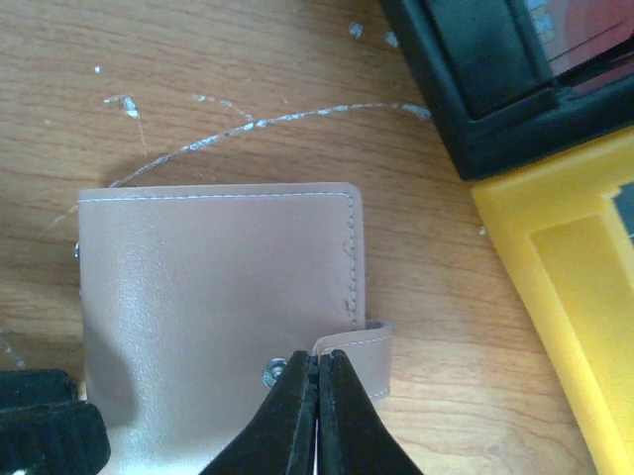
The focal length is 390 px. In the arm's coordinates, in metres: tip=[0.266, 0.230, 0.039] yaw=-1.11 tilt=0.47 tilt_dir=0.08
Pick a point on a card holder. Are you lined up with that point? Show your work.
Card holder: pixel (212, 281)
Going straight down, the gripper lands at: (310, 342)
Gap right in the picture ≈ -0.028 m
Gap up in the picture ≈ 0.020 m
Picture right, in the arm's axes = (cos(yaw), sin(yaw)) = (cos(-1.11), sin(-1.11)) = (0.445, -0.896)
Picture up, in the arm's axes = (-sin(yaw), cos(yaw)) = (0.896, 0.445)
Move = gap right · picture right + gap up · picture up = -0.028 · (0.445, -0.896) + 0.020 · (0.896, 0.445) = (0.005, 0.034) m
Target = tip + move = (0.266, 0.230) + (0.005, 0.034) = (0.271, 0.264) m
Distance to move = √(0.005² + 0.034²) = 0.034 m
Lined up (within 0.02 m)? 0.034 ≥ 0.02, so no
